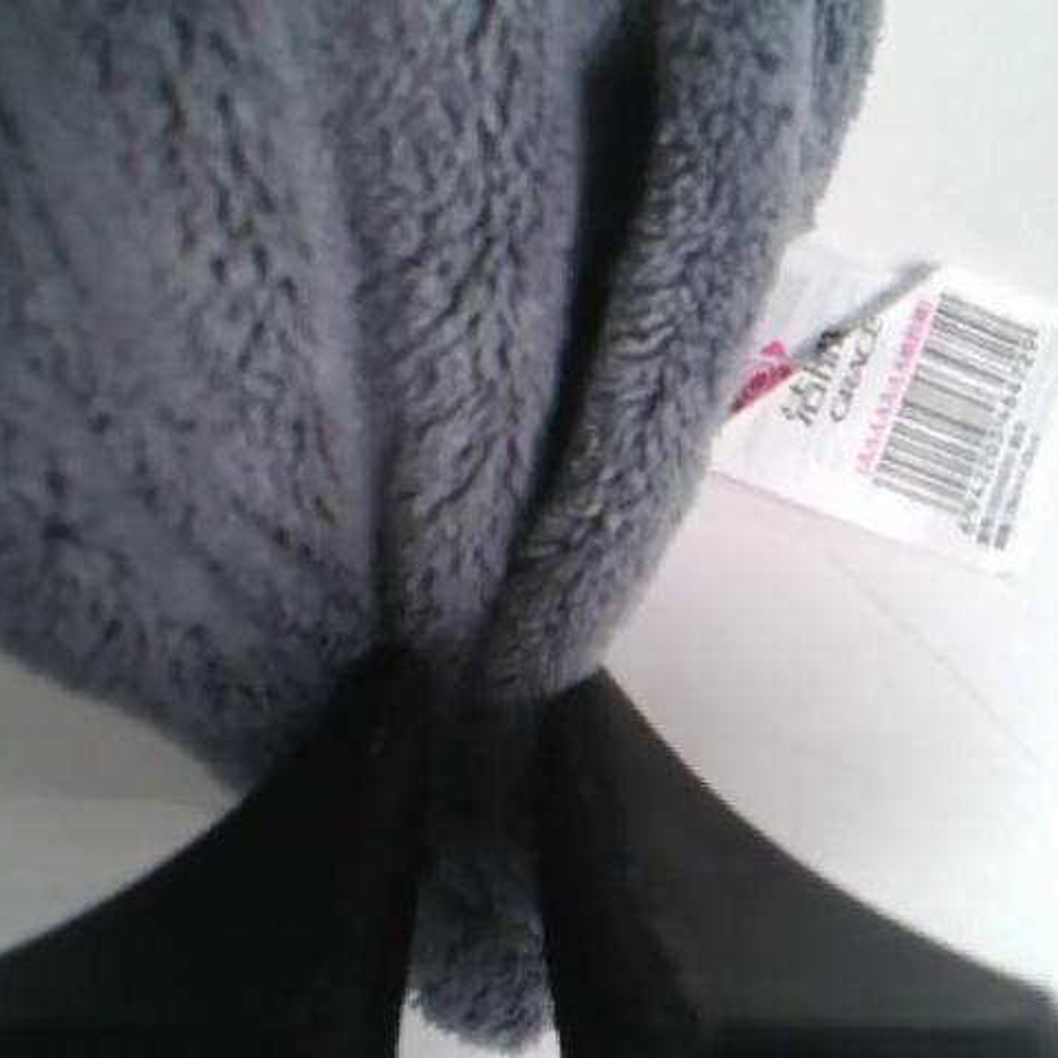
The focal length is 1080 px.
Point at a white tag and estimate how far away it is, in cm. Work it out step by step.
Position in the image: (915, 424)
Endpoints: (861, 526), (954, 269)
Apparent span = √((954 - 861)² + (526 - 269)²) = 273 px
True span ≈ 3.0 cm
Depth = focal length · true span / apparent span = 1080 · 3.0 / 273 = 11.9 cm
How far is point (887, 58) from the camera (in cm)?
11.9
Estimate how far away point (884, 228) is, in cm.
12.0
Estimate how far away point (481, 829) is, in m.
0.115
